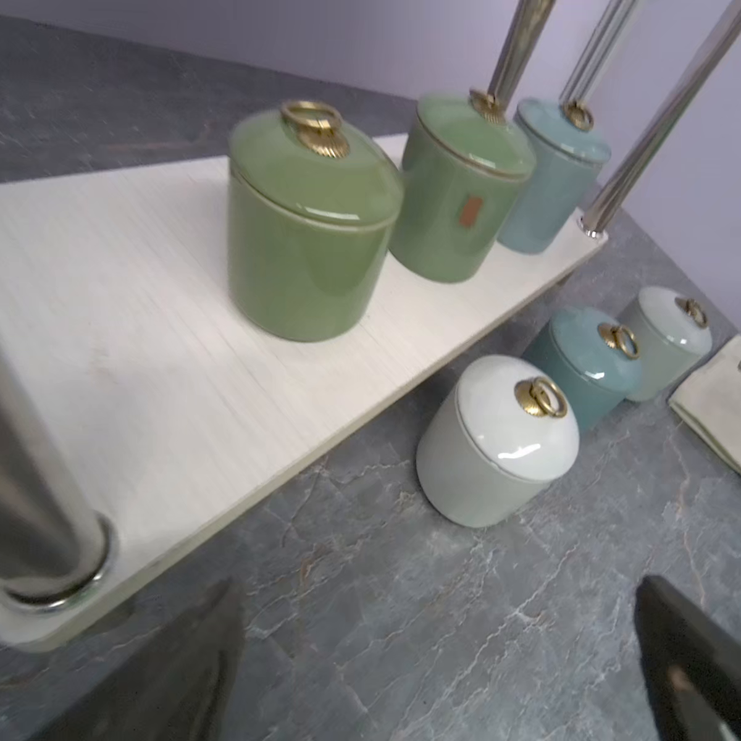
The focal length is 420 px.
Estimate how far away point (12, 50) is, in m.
0.363
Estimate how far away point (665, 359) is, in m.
0.353
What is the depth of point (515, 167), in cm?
24.2
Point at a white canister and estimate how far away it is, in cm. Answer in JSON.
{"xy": [500, 441], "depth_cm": 20.4}
